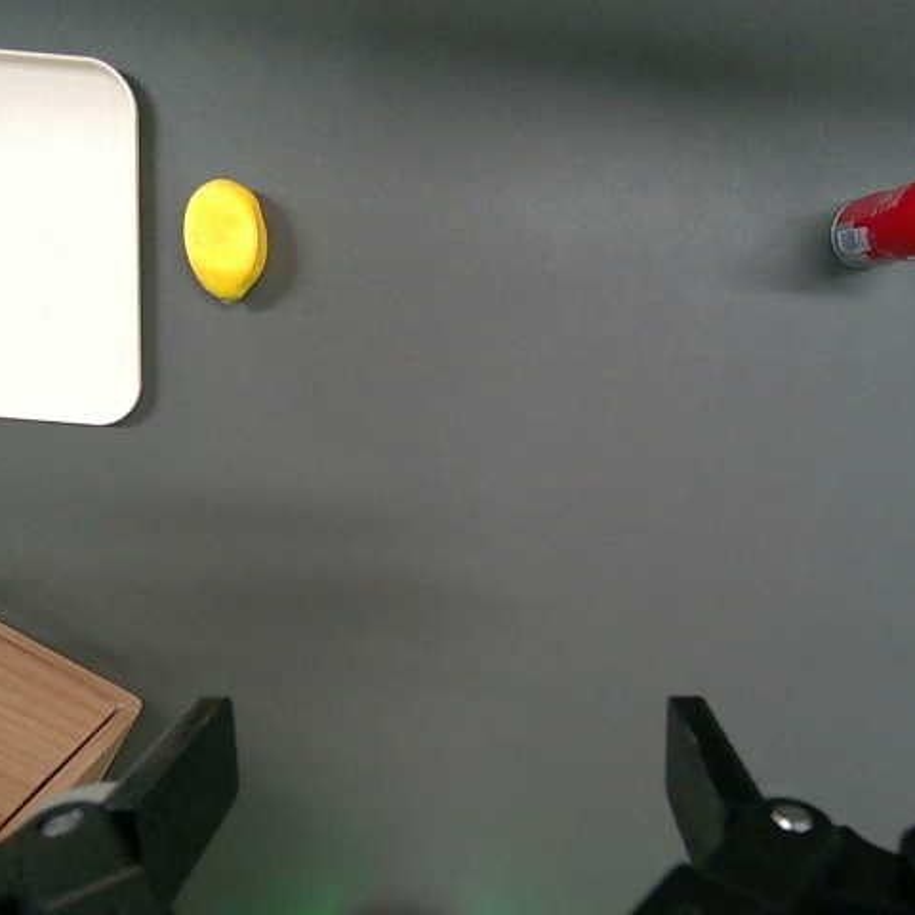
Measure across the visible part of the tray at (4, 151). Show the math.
Actual span ≈ 26.9 cm
Edges: (5, 52), (5, 416)
Apparent span = 416 − 52 = 364 px
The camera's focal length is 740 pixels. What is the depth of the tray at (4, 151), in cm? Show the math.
Distance = focal length × actual span ÷ apparent span = 740 × 26.9 ÷ 364 = 54.7 cm
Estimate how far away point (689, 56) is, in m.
0.539
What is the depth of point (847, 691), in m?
0.645
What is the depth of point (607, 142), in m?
0.550
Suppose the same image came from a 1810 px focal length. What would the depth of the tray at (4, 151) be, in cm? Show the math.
Distance = focal length × actual span ÷ apparent span = 1810 × 26.9 ÷ 364 = 133.8 cm
